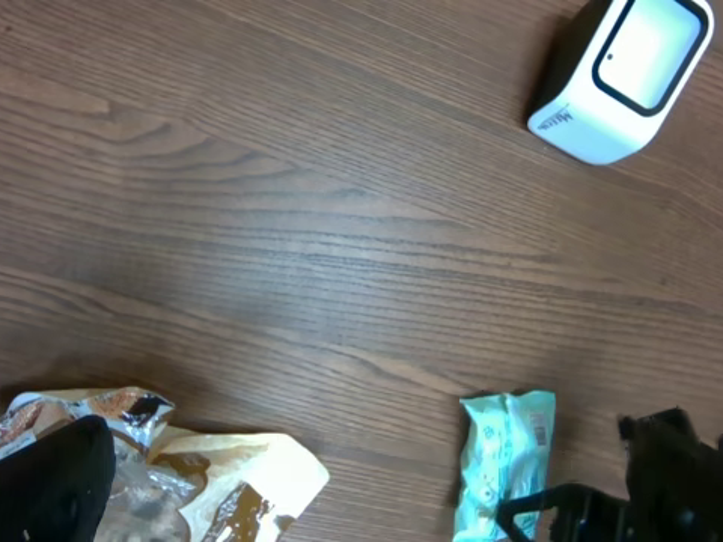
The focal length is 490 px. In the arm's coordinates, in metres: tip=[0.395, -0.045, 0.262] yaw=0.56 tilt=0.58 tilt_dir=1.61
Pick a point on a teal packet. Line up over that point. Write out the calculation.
Teal packet: at (505, 458)
Where the gripper would land: (248, 330)
Offset right in the image ≈ 0.205 m
Offset up in the image ≈ -0.105 m
Image right, in the arm's axes = (cos(yaw), sin(yaw)) = (cos(0.56), sin(0.56)) = (0.847, 0.531)
Image up, in the arm's axes = (-sin(yaw), cos(yaw)) = (-0.531, 0.847)
Move = offset right * image right + offset up * image up = 0.205 * (0.847, 0.531) + (-0.105) * (-0.531, 0.847) = (0.229, 0.020) m
New position = tip + move = (0.395, -0.045) + (0.229, 0.020) = (0.624, -0.025) m
Distance to move = sqrt(0.229^2 + 0.020^2) = 0.230 m
Lined up already (within 0.02 m)? 0.230 >= 0.02, so no
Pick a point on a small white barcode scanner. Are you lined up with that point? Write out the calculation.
Small white barcode scanner: at (631, 44)
Where the gripper would land: (248, 330)
Offset right in the image ≈ 0.268 m
Offset up in the image ≈ 0.217 m
Image right, in the arm's axes = (cos(yaw), sin(yaw)) = (cos(0.56), sin(0.56)) = (0.847, 0.531)
Image up, in the arm's axes = (-sin(yaw), cos(yaw)) = (-0.531, 0.847)
Move = offset right * image right + offset up * image up = 0.268 * (0.847, 0.531) + 0.217 * (-0.531, 0.847) = (0.112, 0.326) m
New position = tip + move = (0.395, -0.045) + (0.112, 0.326) = (0.507, 0.281) m
Distance to move = sqrt(0.112^2 + 0.326^2) = 0.345 m
Lined up (within 0.02 m)? 0.345 >= 0.02, so no
